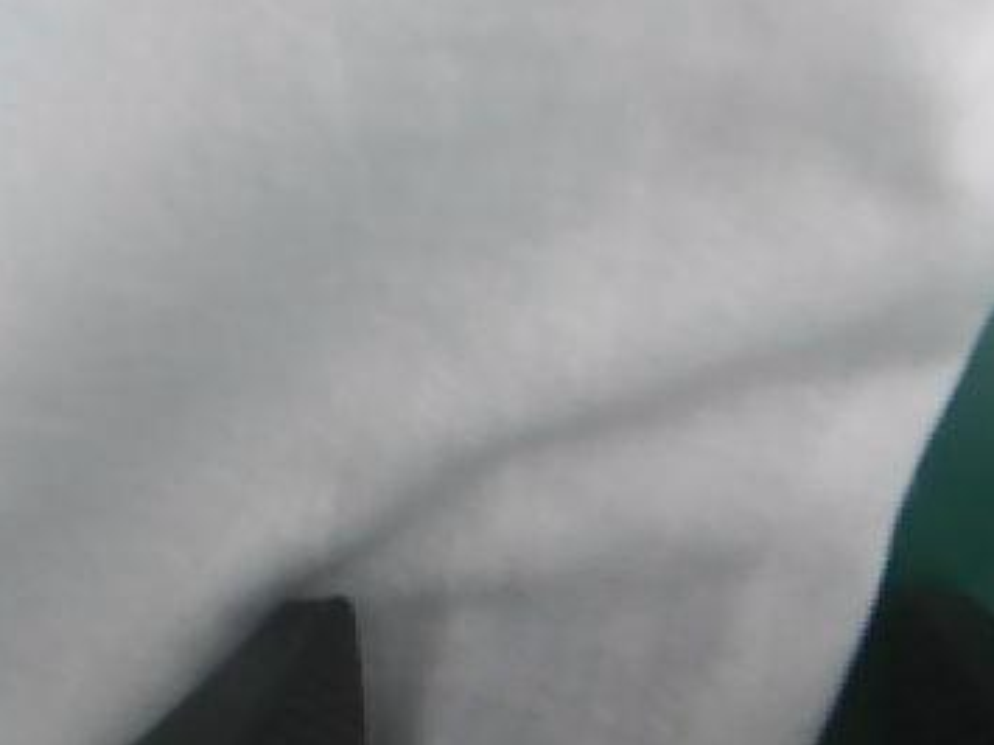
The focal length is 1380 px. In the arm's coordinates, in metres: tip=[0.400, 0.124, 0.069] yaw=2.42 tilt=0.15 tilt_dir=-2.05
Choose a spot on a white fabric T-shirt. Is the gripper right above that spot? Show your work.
White fabric T-shirt: pixel (452, 177)
Where the gripper would land: (611, 693)
Error right in the picture ≈ -0.013 m
Error up in the picture ≈ 0.046 m
Picture right, in the arm's axes = (cos(yaw), sin(yaw)) = (cos(2.42), sin(2.42)) = (-0.751, 0.661)
Picture up, in the arm's axes = (-sin(yaw), cos(yaw)) = (-0.661, -0.751)
Move = error right × picture right + error up × picture up = -0.013 × (-0.751, 0.661) + 0.046 × (-0.661, -0.751) = (-0.021, -0.043) m
Target = tip + move = (0.400, 0.124) + (-0.021, -0.043) = (0.379, 0.081) m
Distance to move = √((-0.021)² + (-0.043)²) = 0.048 m
Lined up (within 0.02 m)? 0.048 ≥ 0.02, so no
